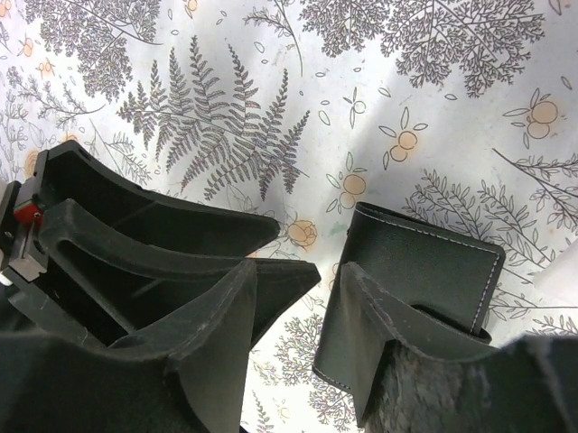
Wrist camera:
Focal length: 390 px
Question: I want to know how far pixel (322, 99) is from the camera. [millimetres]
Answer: 217

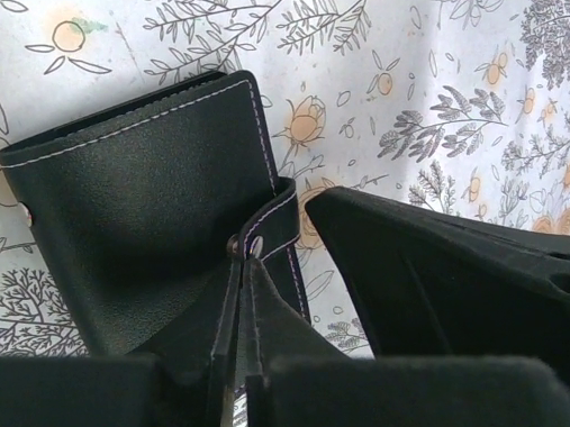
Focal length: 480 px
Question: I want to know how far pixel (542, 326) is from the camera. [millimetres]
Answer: 134

